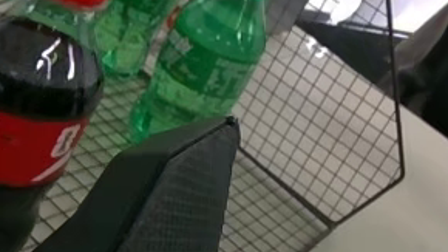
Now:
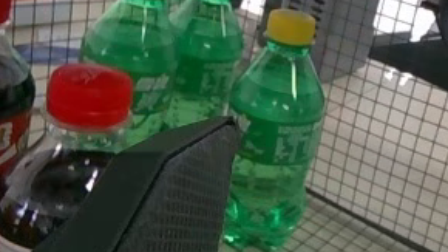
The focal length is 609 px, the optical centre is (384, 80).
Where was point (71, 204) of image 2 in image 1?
[25, 71]
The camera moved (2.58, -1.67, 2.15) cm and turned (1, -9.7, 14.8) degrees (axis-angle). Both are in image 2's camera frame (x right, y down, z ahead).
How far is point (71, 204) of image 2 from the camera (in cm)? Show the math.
In image 1: (25, 71)
Lens distortion: too large to triangulate
Estimated depth ≈ 23.2 cm
